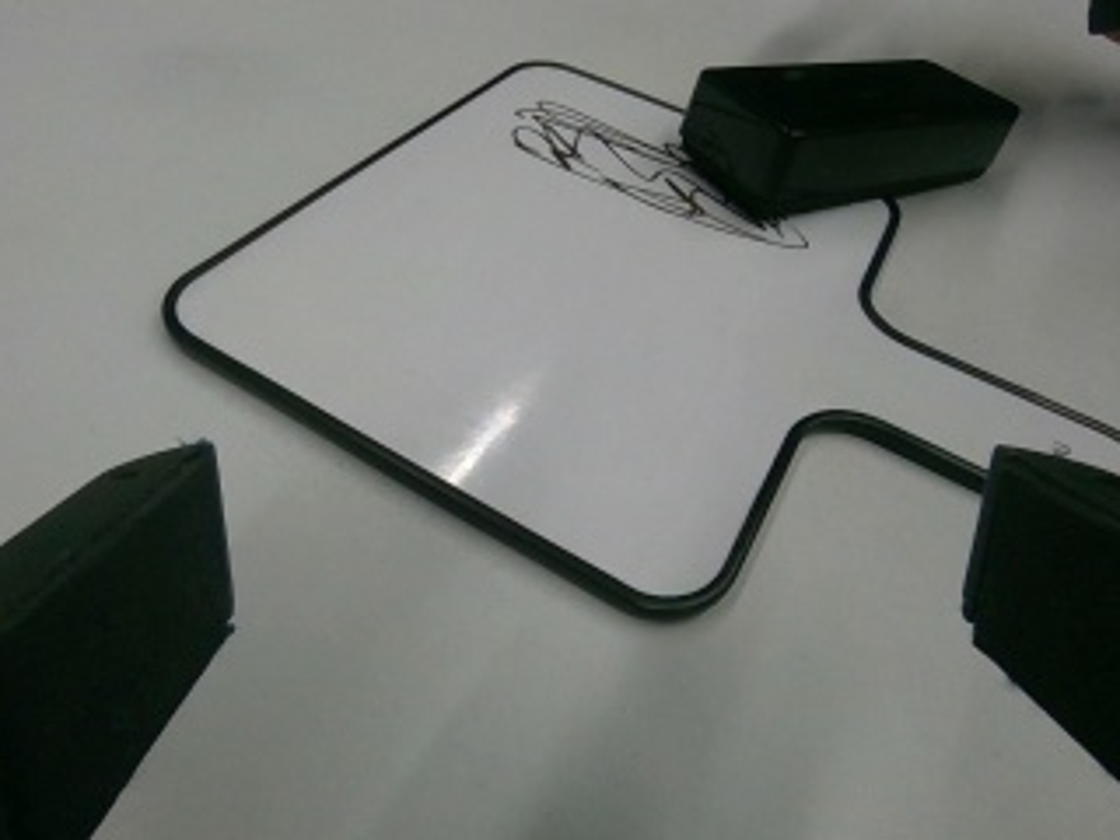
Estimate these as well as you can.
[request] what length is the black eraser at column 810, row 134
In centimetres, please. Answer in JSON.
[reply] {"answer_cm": 12.1}
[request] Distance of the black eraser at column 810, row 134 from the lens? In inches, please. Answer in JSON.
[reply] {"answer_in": 9.3}
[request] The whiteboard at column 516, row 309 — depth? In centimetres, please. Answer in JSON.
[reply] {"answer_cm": 21.7}
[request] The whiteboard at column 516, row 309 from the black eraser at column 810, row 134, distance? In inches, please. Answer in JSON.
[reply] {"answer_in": 4.3}
